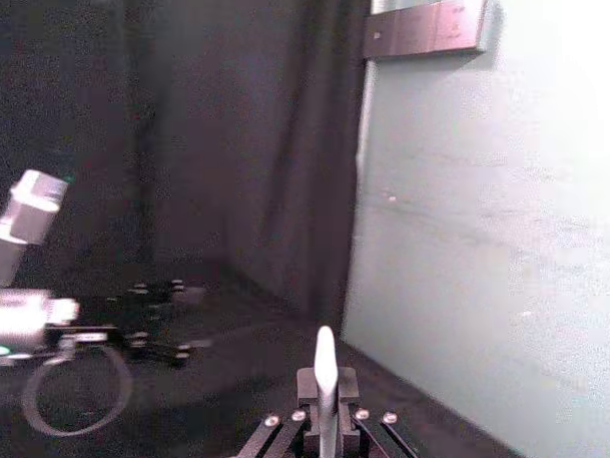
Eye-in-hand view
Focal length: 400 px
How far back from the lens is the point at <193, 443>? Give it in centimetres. 39.7 centimeters
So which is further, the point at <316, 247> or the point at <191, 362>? the point at <316, 247>
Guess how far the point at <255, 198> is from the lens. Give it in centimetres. 92.1 centimeters
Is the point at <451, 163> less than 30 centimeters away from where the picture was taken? no
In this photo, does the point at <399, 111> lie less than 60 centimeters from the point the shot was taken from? no
